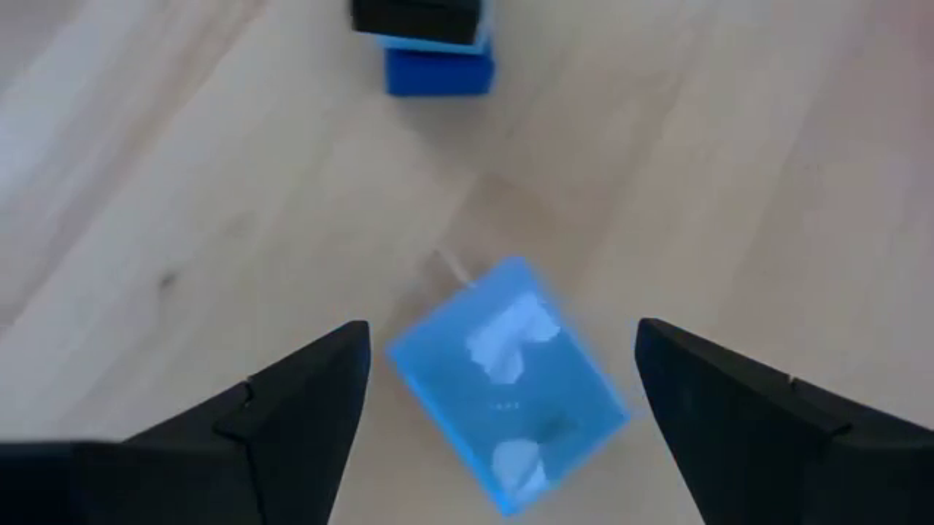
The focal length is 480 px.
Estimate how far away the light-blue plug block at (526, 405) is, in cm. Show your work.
True span ≈ 5.5 cm
Edge pixels: (449, 299), (573, 469)
Span in pixels = √((573 - 449)² + (469 - 299)²) = 210 px
Depth = focal length · true span / span in pixels = 480 · 5.5 / 210 = 12.6 cm
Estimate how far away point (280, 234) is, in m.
0.148
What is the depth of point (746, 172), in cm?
17.0
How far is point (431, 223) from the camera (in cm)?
15.4
